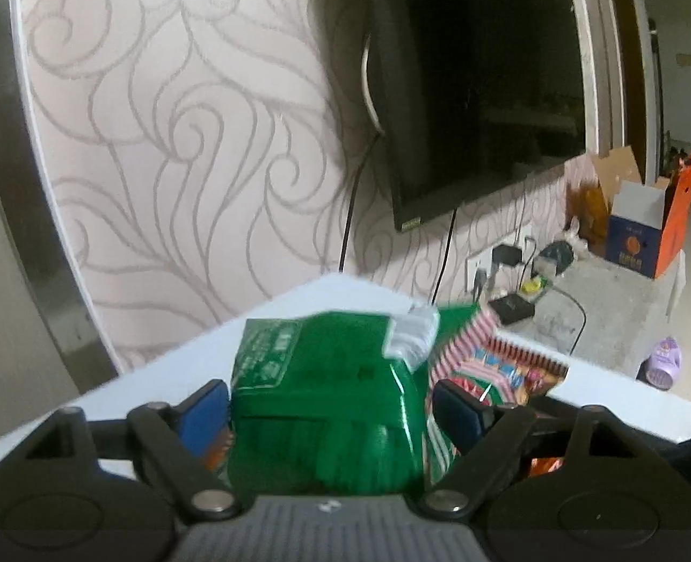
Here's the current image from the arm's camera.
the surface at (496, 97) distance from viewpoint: 27.4 inches.
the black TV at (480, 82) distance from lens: 25.7 inches.
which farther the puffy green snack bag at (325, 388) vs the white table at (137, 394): The white table.
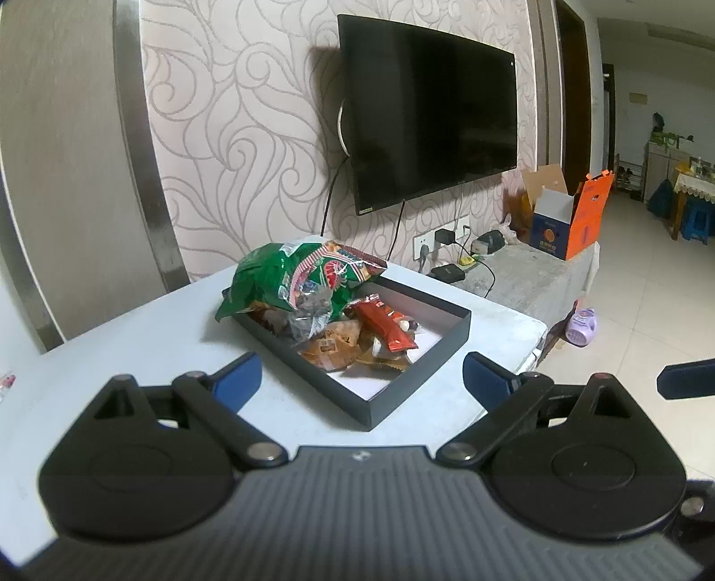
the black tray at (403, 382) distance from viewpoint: 11.9 inches.
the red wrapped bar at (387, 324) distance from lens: 13.9 inches.
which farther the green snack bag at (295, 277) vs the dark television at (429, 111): The dark television.
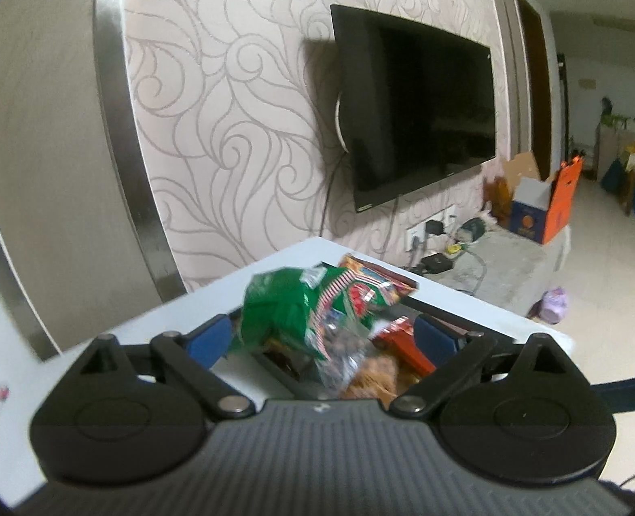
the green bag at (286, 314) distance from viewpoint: 10.4 inches.
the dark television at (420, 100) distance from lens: 30.0 inches.
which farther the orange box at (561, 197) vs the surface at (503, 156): The surface at (503, 156).
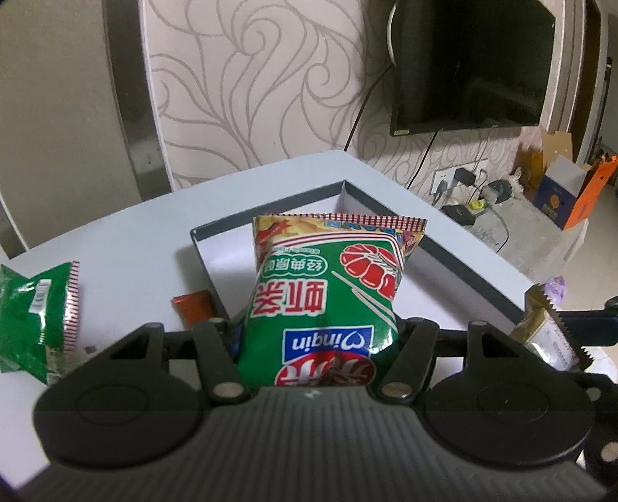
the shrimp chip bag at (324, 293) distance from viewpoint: 4.0 inches.
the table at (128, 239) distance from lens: 11.6 inches.
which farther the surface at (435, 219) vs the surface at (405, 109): The surface at (405, 109).
